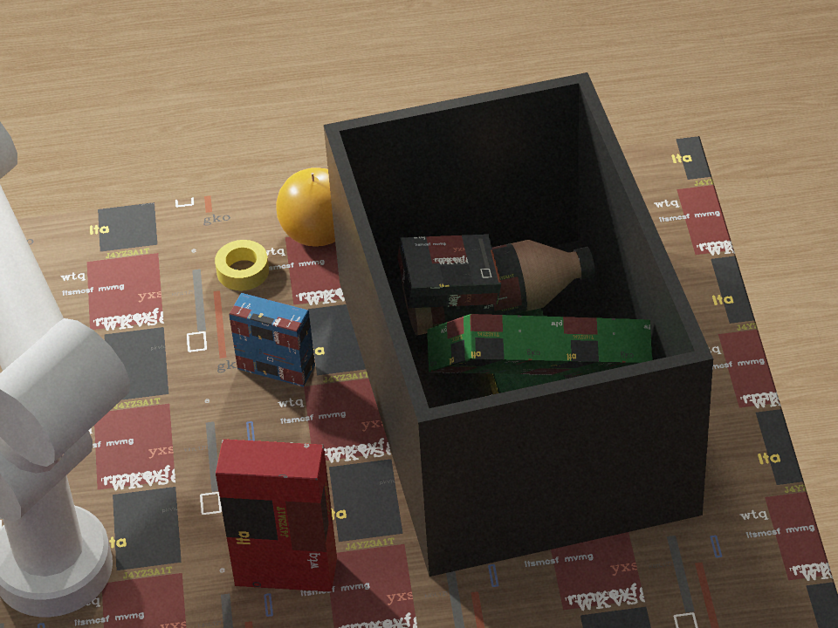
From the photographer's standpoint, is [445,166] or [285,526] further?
[445,166]

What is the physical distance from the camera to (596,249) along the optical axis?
236.2 centimetres

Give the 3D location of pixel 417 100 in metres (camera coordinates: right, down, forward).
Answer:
(-0.002, -0.347, 3.889)

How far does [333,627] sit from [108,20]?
6.952 ft

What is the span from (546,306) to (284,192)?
292 millimetres

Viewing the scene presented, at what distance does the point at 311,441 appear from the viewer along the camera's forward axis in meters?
2.29

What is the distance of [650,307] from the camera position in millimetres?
2181

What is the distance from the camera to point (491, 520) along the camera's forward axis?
2.13 meters

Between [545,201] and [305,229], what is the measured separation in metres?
0.24

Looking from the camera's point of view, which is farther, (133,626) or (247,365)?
(247,365)

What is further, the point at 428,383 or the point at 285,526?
the point at 428,383

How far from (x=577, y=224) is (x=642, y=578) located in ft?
1.40

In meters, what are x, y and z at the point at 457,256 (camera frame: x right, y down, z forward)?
(0.037, -0.054, 2.249)

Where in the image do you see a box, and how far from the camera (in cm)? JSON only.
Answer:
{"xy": [449, 270], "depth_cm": 223.5}

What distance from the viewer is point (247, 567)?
2.15 m

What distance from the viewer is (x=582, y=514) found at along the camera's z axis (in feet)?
7.09

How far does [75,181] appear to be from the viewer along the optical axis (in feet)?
12.46

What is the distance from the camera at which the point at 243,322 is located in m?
2.29
